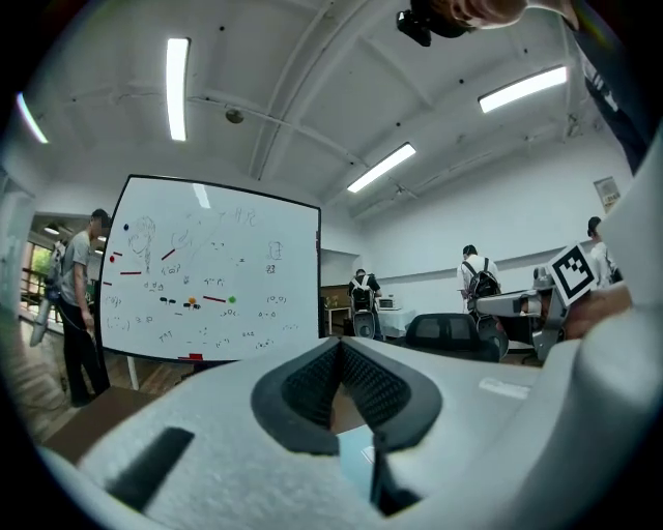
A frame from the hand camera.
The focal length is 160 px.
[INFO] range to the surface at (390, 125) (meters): 1.83
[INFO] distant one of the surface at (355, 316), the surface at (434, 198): surface at (434, 198)
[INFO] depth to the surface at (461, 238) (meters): 2.35
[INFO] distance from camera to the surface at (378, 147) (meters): 2.20
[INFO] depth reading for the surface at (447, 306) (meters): 2.48
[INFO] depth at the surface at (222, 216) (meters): 0.68
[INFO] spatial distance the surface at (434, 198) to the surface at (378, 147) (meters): 1.54
